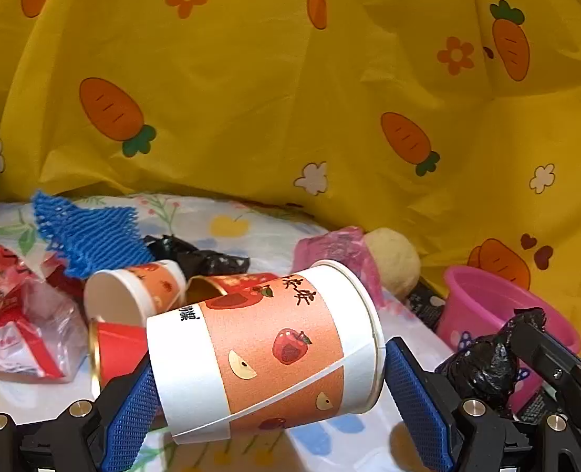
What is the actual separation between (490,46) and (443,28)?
0.119 m

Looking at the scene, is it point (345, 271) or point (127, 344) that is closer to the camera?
point (345, 271)

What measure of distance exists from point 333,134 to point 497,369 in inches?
18.08

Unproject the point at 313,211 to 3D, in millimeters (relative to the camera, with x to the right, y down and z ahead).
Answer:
(43, -46, 591)

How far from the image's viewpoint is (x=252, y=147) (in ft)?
1.577

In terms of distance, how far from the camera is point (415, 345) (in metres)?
0.343

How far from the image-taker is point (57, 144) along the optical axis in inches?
15.02

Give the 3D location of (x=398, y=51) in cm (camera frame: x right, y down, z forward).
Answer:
(21.5, -36.8, 53.1)

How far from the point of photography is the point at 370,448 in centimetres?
20.2

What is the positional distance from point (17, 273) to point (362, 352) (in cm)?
27.1

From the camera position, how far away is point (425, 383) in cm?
8.3

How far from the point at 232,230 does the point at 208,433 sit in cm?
40.6

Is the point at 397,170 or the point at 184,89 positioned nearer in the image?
the point at 184,89

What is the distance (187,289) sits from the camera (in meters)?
0.268

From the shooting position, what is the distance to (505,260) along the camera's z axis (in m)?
0.554

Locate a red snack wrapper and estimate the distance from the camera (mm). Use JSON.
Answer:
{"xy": [8, 326], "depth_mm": 170}

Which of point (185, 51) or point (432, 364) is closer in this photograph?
point (432, 364)

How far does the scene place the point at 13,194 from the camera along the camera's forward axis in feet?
1.174
